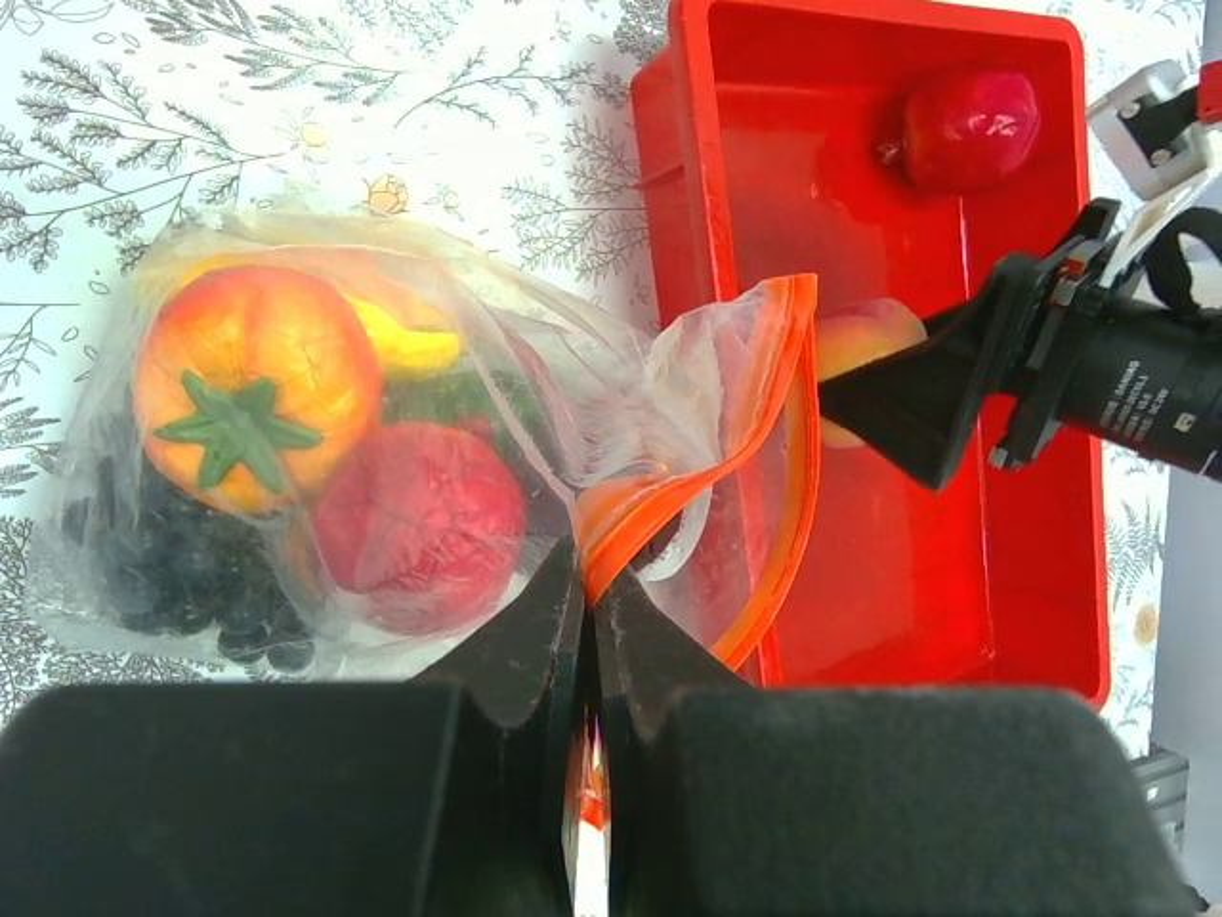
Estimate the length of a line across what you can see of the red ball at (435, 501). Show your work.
True size ≈ 7.4 cm
Opposite edges: (371, 620), (472, 434)
Size in pixels = √((472 - 371)² + (620 - 434)²) = 212 px
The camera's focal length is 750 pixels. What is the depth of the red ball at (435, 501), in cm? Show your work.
Distance = focal length × true size / size in pixels = 750 × 7.4 / 212 = 26.2 cm
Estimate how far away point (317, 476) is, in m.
0.245
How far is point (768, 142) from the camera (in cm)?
42.8
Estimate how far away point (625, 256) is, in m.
0.393
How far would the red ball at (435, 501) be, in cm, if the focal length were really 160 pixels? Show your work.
Distance = focal length × true size / size in pixels = 160 × 7.4 / 212 = 5.6 cm
